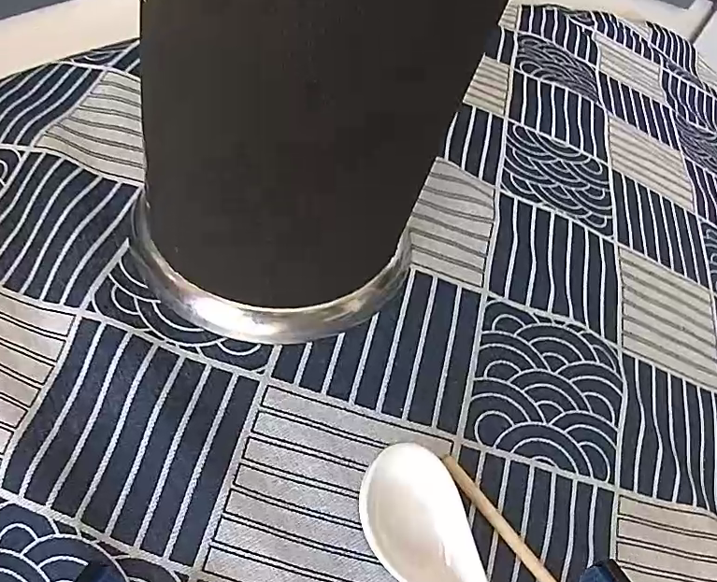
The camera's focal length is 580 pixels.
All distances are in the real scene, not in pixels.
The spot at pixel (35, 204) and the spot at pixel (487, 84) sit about 28 centimetres from each other.
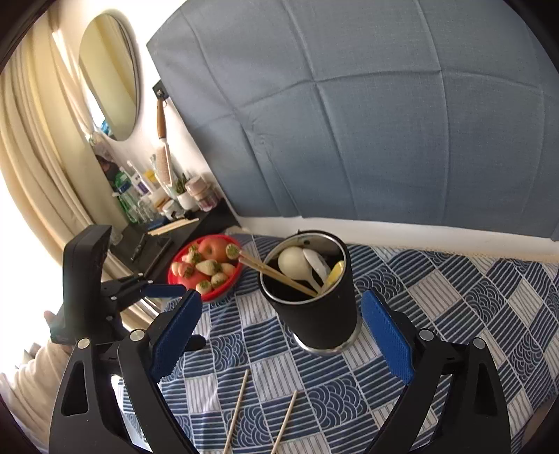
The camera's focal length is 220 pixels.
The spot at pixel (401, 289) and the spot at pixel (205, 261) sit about 36 centimetres from each other.
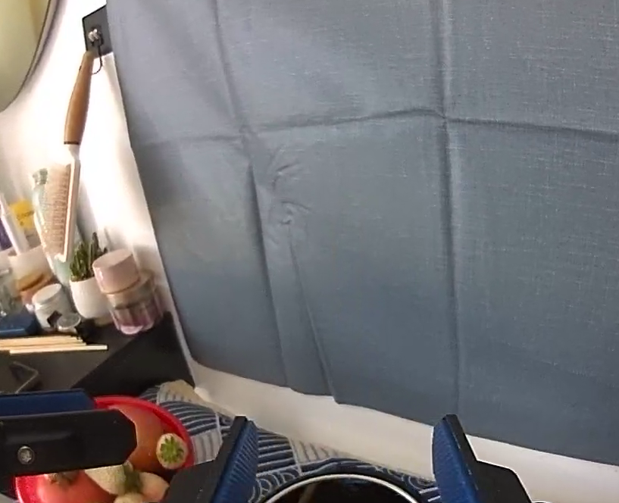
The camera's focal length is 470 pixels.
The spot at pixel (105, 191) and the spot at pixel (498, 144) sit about 50 centimetres from each other.
